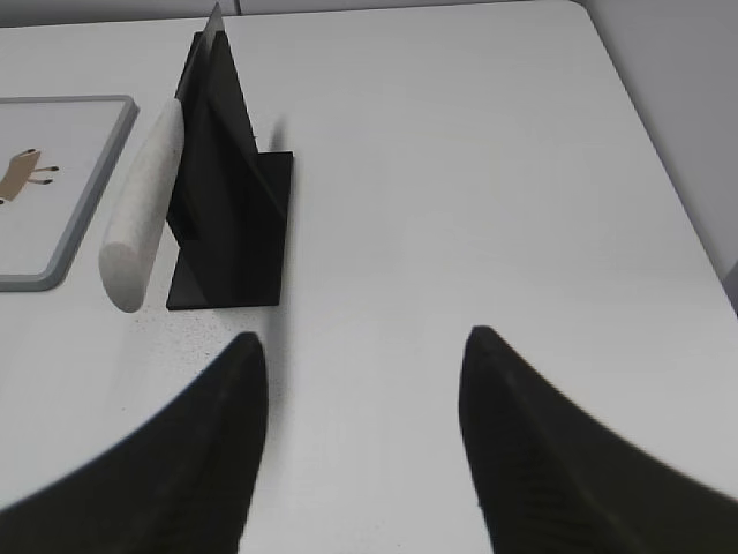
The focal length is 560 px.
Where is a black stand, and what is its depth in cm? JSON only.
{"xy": [228, 208], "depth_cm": 38.2}
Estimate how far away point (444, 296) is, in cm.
39.5
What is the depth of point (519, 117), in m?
0.51
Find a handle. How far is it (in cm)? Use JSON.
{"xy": [129, 247], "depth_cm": 24.1}
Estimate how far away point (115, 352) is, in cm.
38.1
